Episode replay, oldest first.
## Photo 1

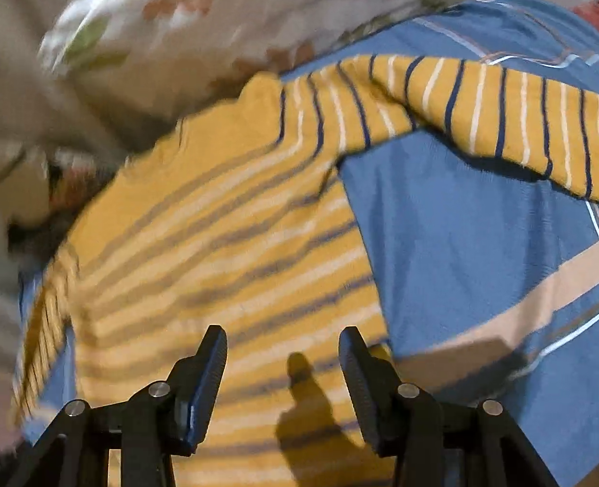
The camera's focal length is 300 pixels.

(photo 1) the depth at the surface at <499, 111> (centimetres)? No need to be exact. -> Around 16 cm.
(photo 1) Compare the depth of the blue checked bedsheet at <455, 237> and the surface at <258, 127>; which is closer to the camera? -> The blue checked bedsheet at <455, 237> is nearer.
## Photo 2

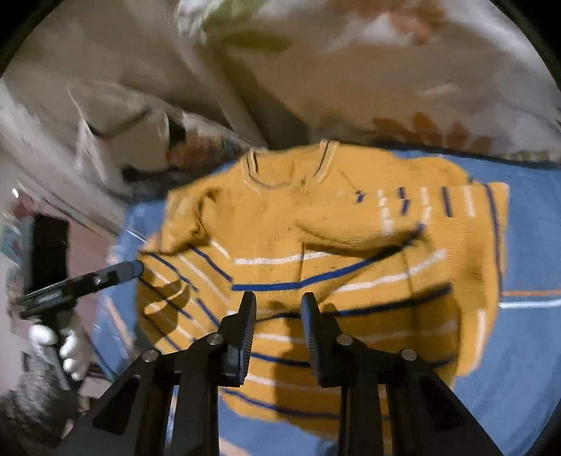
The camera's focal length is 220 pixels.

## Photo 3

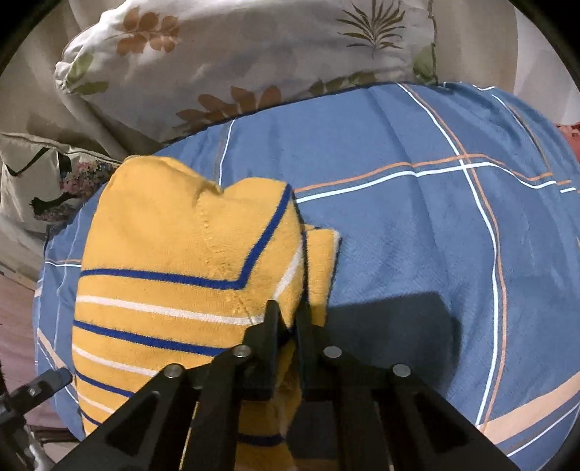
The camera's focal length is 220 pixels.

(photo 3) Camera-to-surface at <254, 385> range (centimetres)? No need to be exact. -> Roughly 6 cm.
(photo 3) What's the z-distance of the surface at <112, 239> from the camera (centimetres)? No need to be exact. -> 12 cm.
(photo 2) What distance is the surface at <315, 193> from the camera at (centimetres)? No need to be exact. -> 21 cm from the camera.
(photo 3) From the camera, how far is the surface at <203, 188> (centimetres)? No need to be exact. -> I'd estimate 15 cm.
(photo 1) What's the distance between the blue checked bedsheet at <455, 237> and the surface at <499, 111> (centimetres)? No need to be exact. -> Around 10 cm, point to point.
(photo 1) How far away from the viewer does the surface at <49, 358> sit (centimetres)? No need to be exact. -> The camera is 32 cm from the surface at <49, 358>.
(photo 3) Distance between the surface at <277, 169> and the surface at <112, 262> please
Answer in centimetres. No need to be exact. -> Roughly 15 cm.
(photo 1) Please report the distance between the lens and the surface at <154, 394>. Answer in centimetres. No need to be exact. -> Estimated at 7 cm.
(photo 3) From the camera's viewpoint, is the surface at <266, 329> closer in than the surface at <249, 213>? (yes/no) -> Yes.
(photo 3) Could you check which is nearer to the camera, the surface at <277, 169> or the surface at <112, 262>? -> The surface at <112, 262> is closer.
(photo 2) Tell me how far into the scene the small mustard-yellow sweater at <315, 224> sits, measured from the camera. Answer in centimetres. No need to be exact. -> Roughly 17 cm from the viewpoint.
